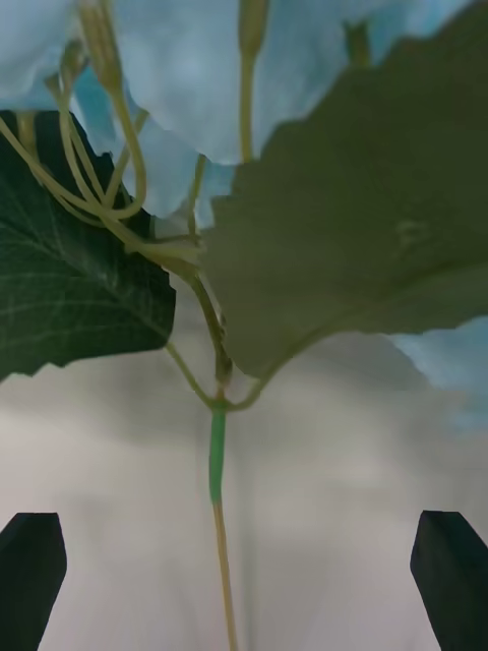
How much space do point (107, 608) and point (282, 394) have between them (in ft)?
0.35

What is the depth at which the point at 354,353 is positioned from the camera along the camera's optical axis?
0.466 feet

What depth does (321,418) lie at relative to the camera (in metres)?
0.15

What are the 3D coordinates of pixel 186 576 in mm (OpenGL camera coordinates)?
(-21, -97, -153)

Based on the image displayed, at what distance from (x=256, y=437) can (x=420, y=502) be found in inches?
3.00

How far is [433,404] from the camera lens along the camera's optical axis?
5.95 inches

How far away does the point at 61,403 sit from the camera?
13.1 centimetres

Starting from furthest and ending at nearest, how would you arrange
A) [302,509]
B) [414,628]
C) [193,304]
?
[414,628] > [302,509] > [193,304]

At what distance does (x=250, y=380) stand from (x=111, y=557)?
8.5 centimetres

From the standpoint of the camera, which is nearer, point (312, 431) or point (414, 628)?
point (312, 431)

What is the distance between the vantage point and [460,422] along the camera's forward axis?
155mm

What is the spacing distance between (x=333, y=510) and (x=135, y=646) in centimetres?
9.6

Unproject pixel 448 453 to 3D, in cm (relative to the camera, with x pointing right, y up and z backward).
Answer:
(8.2, -5.1, -15.7)

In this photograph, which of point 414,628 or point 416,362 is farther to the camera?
point 414,628

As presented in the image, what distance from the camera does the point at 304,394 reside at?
14.3cm

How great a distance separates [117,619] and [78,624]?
0.01 metres

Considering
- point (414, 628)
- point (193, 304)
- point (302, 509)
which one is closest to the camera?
point (193, 304)

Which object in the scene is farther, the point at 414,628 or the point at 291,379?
the point at 414,628

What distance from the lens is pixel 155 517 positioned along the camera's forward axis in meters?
0.14

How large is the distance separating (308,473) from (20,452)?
102 mm

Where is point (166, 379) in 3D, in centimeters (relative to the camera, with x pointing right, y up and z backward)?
(-2.5, -1.8, -13.4)

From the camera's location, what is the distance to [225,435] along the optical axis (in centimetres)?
14.2

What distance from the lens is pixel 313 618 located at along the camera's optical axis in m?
0.17
